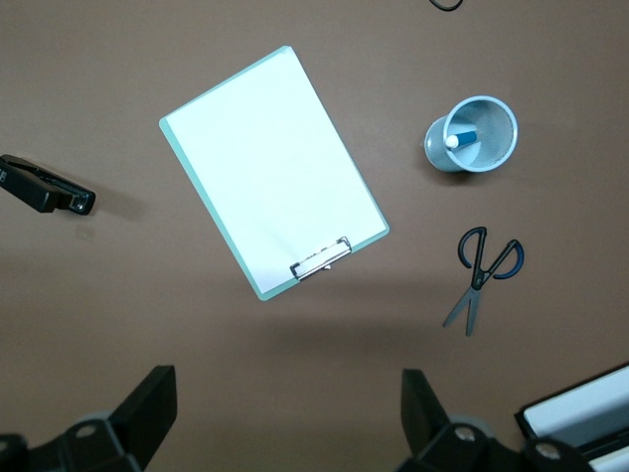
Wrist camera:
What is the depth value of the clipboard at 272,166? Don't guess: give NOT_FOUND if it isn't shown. 56.5 centimeters.
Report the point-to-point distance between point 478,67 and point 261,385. 57.0 centimeters.
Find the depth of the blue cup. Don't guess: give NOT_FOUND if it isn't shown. 48.5 centimeters.
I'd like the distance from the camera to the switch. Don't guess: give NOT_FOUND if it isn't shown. NOT_FOUND
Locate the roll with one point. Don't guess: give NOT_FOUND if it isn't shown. NOT_FOUND
